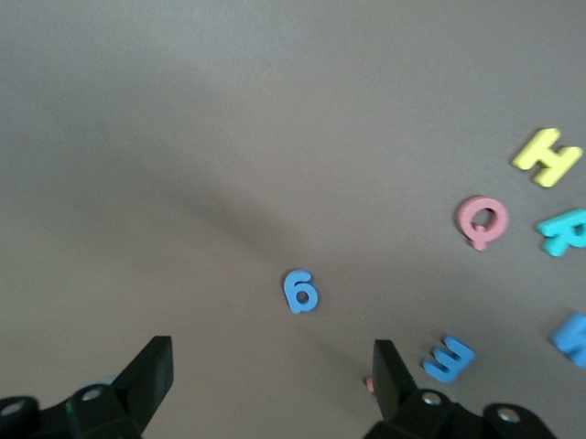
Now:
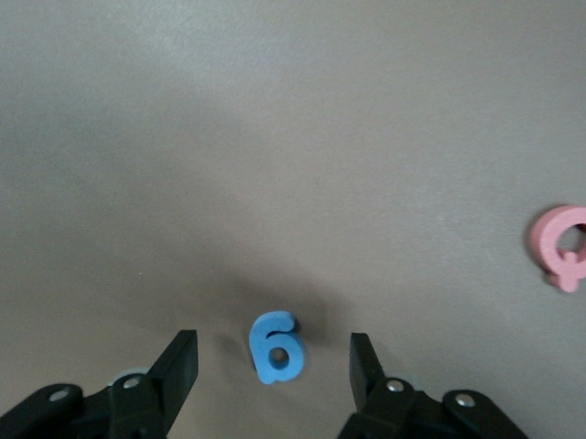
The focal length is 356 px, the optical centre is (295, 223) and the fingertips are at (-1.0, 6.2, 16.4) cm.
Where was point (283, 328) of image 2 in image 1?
[304, 279]
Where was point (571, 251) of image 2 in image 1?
[481, 225]
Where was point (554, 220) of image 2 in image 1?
[470, 206]
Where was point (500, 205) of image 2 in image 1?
[437, 196]
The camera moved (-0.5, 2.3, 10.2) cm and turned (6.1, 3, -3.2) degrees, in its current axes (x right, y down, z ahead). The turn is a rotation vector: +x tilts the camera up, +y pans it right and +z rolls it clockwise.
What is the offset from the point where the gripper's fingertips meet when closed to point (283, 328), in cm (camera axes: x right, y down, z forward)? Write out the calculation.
Same point in image 1: (304, 279)
Lens distortion: small
Without the rotation = (304, 279) rotated by (-6.1, -3, 3.2) degrees = (281, 319)
Parallax in y = 319 - 328 = -9 px, too small to triangulate
Depth: about 16.8 cm
Right of the camera = (x - centre x) * depth / focal length = (283 - 295) * 16.8 / 356 = -0.6 cm
Down from the camera = (y - centre y) * depth / focal length = (328 - 223) * 16.8 / 356 = 5.0 cm
From the fingertips = (right, down, depth) - fingertips = (-0.6, 5.0, 16.8) - (-1.0, 6.2, 16.4) = (0.4, -1.2, 0.4) cm
Between the fingers? maybe
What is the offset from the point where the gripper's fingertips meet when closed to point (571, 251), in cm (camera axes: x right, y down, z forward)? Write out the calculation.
Same point in image 1: (481, 225)
Lens distortion: small
Without the rotation = (481, 225) rotated by (-6.1, -3, 3.2) degrees = (458, 272)
Parallax in x = 458 - 571 = -113 px
Pixels from centre = 458 - 295 = 163 px
Depth = (focal length * move right - pixels from centre * move ahead) / parallax = (356 * (-0.5) - 163 * 10.2) / (-113) = (-178 - 1662.6) / (-113) = -1840.6 / (-113) = 16.3 cm
Right of the camera: about 12.8 cm
Down from the camera: about 1.3 cm
From the fingertips = (right, down, depth) - fingertips = (12.8, 1.3, 16.3) - (-1.0, 6.2, 16.4) = (13.8, -4.9, -0.1) cm
Between the fingers? no
